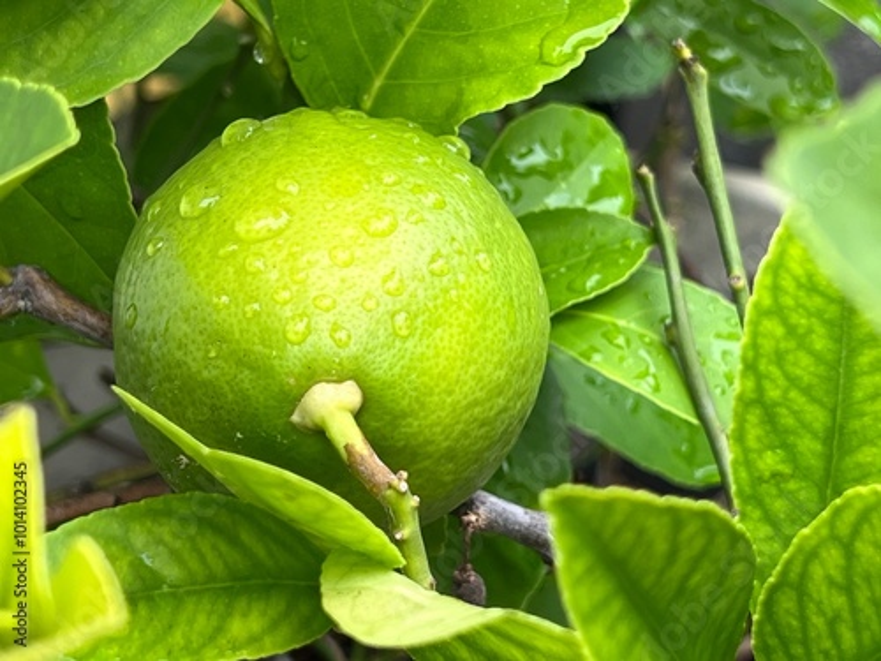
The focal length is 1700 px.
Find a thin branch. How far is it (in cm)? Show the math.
Location: (686, 332)
Edges: (644, 166), (728, 501)
Apparent size = √((728 − 644)² + (501 − 166)²) = 345 px
Actual size ≈ 6.4 cm
Depth = focal length × actual size ÷ apparent size = 1700 × 6.4 ÷ 345 = 31.5 cm
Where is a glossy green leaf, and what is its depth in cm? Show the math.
Location: (281, 494)
Edges: (115, 392), (400, 561)
Apparent size = √((400 − 115)² + (561 − 392)²) = 331 px
Actual size ≈ 4.2 cm
Depth = focal length × actual size ÷ apparent size = 1700 × 4.2 ÷ 331 = 21.6 cm
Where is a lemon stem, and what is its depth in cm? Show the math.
Location: (367, 467)
Edges: (316, 385), (434, 586)
Apparent size = √((434 − 316)² + (586 − 385)²) = 233 px
Actual size ≈ 3.1 cm
Depth = focal length × actual size ÷ apparent size = 1700 × 3.1 ÷ 233 = 22.6 cm
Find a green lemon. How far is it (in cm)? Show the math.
Location: (333, 304)
Edges: (122, 261), (545, 349)
Apparent size = √((545 − 122)² + (349 − 261)²) = 432 px
Actual size ≈ 6.1 cm
Depth = focal length × actual size ÷ apparent size = 1700 × 6.1 ÷ 432 = 24.0 cm
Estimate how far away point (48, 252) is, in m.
0.30
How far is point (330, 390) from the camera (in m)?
0.23
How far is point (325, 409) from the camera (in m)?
0.23
